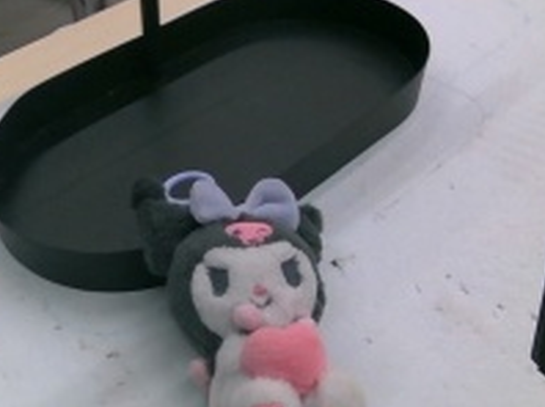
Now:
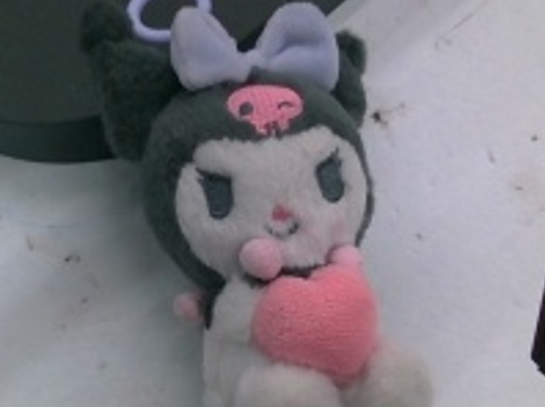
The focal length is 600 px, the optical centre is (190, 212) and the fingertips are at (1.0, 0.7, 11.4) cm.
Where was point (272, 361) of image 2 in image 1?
[254, 376]
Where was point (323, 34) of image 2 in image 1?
[288, 196]
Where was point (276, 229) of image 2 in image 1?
[257, 301]
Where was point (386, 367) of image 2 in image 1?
[330, 380]
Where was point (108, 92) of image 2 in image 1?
[149, 229]
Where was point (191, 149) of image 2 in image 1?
[202, 254]
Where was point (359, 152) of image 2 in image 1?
[310, 259]
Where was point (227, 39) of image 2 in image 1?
[225, 197]
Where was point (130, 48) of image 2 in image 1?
[164, 203]
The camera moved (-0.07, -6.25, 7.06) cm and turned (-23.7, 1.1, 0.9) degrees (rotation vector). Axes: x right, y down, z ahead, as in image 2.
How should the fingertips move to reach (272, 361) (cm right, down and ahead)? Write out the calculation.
In image 1: (254, 376)
Lens distortion: small
Without the rotation = (254, 376) rotated by (23.7, -1.1, -0.9) degrees = (241, 122)
Parallax in y = 122 - 361 = -239 px
Pixels from centre = 122 - 212 = -90 px
Depth = (focal length * move down - pixels from centre * move ahead) / parallax = (600 * (-6.25) - (-90) * 7.06) / (-239) = (-3750 - (-635.4)) / (-239) = -3114.6 / (-239) = 13.0 cm
Right of the camera = (x - centre x) * depth / focal length = (272 - 190) * 13.0 / 600 = 1.8 cm
Down from the camera = (y - centre y) * depth / focal length = (361 - 212) * 13.0 / 600 = 3.2 cm
Offset = (right, down, depth) - fingertips = (1.8, 3.2, 13.0) - (1.0, 0.7, 11.4) = (0.8, 2.5, 1.6) cm
Between the fingers? no
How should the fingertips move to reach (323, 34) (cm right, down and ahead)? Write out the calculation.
In image 1: (288, 196)
Lens distortion: small
Without the rotation = (288, 196) rotated by (23.7, -1.1, -0.9) degrees = (283, -72)
Parallax in y = -72 - 34 = -106 px
Pixels from centre = -72 - 212 = -284 px
Depth = (focal length * move down - pixels from centre * move ahead) / parallax = (600 * (-6.25) - (-284) * 7.06) / (-106) = (-3750 - (-2005.04)) / (-106) = -1744.96 / (-106) = 16.5 cm
Right of the camera = (x - centre x) * depth / focal length = (323 - 190) * 16.5 / 600 = 3.7 cm
Down from the camera = (y - centre y) * depth / focal length = (34 - 212) * 16.5 / 600 = -4.9 cm
Offset = (right, down, depth) - fingertips = (3.7, -4.9, 16.5) - (1.0, 0.7, 11.4) = (2.7, -5.6, 5.1) cm
Between the fingers? no
